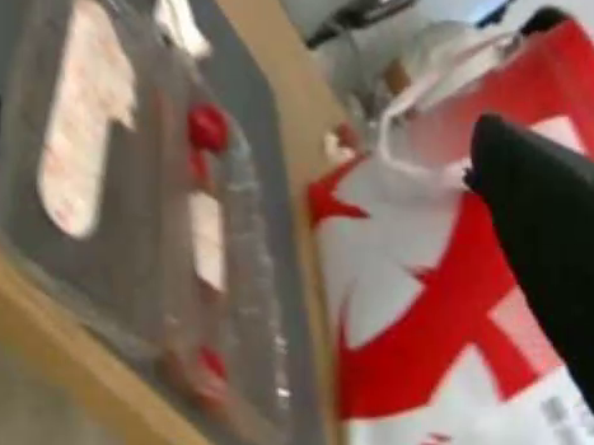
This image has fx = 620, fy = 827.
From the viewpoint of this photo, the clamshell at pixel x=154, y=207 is 374 millimeters away.
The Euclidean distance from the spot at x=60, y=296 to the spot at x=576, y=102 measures 374 millimeters.
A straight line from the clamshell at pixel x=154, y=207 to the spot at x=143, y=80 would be 77 millimeters long.
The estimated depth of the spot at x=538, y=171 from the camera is 111 millimeters.
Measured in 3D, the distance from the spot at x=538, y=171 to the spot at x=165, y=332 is 249 millimeters.
